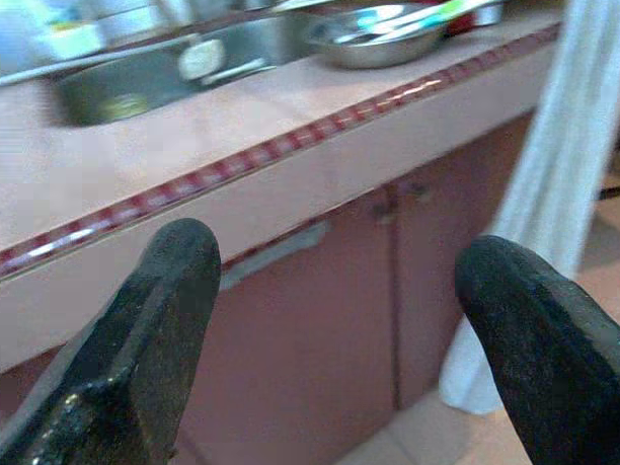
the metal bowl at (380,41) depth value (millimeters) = 383
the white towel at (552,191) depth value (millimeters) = 458
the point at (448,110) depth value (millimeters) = 414
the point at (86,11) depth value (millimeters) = 650
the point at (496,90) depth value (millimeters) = 436
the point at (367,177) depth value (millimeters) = 391
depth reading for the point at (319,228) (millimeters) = 456
